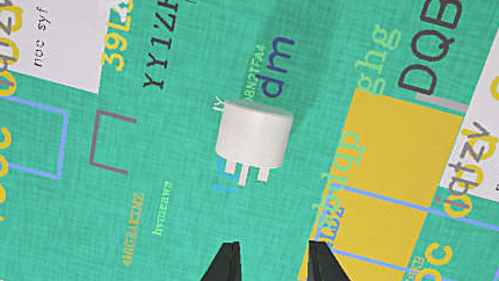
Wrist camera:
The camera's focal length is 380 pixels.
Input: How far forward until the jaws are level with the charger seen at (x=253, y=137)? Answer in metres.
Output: 0.108 metres
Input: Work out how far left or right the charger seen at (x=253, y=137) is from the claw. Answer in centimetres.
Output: left: 1.1 centimetres
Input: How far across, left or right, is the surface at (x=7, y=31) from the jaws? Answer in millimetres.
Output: left: 173 millimetres
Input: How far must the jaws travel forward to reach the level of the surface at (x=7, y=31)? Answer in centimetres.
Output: 17.5 centimetres
